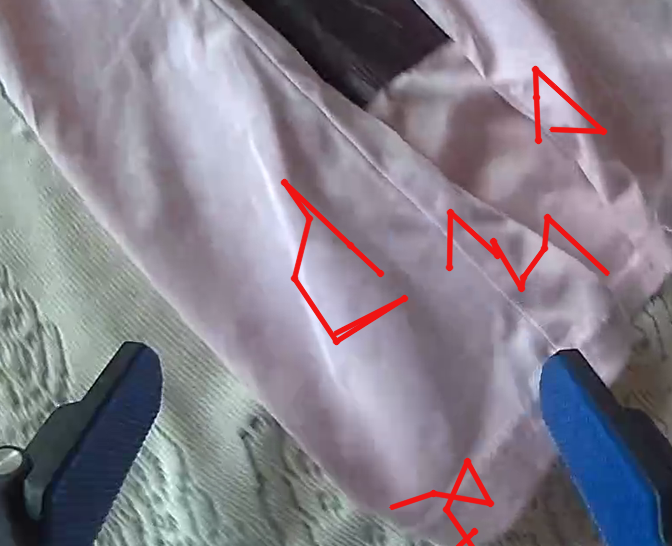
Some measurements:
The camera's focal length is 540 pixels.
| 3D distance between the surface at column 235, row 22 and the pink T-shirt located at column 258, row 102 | 3 centimeters |
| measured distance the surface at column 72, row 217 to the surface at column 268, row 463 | 10 centimeters |
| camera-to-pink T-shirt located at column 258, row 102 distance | 16 centimeters |
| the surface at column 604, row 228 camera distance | 16 centimeters |
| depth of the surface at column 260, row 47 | 16 centimeters |
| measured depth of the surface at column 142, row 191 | 16 centimeters |
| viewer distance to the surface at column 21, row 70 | 16 centimeters |
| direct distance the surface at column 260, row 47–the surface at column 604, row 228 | 13 centimeters |
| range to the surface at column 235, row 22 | 16 centimeters |
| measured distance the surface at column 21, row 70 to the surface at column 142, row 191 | 7 centimeters |
